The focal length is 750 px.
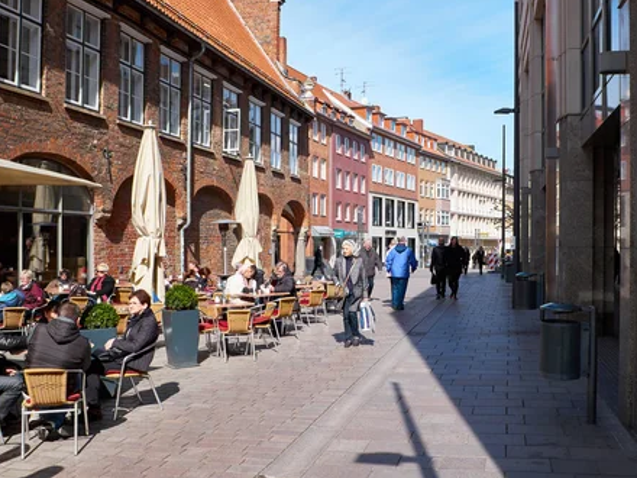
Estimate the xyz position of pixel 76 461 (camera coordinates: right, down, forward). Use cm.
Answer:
(-192, 175, 592)

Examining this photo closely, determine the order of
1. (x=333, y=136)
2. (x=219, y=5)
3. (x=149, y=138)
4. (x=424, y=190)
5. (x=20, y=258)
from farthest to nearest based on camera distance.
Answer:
(x=424, y=190) > (x=333, y=136) > (x=219, y=5) > (x=20, y=258) > (x=149, y=138)

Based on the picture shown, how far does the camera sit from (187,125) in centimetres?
2253

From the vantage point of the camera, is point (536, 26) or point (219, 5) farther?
point (219, 5)

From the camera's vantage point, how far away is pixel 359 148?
59.8m

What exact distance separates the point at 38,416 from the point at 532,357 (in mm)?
7132

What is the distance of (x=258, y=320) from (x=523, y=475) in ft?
23.4

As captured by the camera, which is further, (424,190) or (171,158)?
(424,190)

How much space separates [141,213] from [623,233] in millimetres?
8145

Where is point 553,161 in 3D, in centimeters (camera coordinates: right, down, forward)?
(504, -166, 1607)

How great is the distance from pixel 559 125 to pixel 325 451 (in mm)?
9171

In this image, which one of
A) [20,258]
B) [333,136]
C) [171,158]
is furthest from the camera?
[333,136]

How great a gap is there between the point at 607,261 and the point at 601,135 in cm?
275

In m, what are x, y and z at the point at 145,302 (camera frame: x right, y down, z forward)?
(-1.91, 0.70, 8.30)

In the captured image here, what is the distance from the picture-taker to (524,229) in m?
27.8

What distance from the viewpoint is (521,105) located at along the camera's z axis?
106 ft

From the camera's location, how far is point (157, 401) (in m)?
8.09

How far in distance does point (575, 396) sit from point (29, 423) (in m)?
5.65

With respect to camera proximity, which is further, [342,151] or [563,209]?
[342,151]

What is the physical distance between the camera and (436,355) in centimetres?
1120

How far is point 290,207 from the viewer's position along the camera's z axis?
110 ft

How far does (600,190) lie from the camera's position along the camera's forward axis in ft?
42.4

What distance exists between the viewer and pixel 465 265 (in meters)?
39.7
